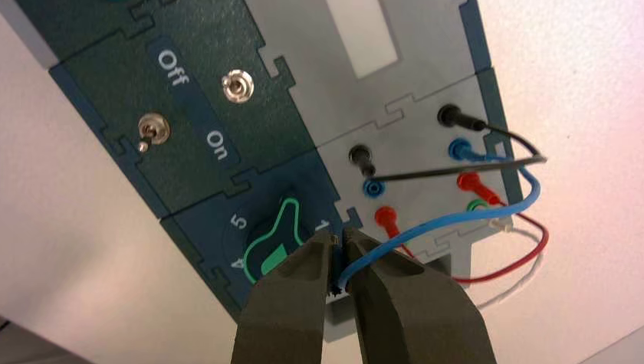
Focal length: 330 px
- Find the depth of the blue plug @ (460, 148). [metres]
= 0.19
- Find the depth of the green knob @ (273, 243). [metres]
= 0.19
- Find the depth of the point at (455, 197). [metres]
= 0.21
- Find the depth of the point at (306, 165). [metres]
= 0.19
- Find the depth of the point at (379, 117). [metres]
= 0.19
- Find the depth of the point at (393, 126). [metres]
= 0.19
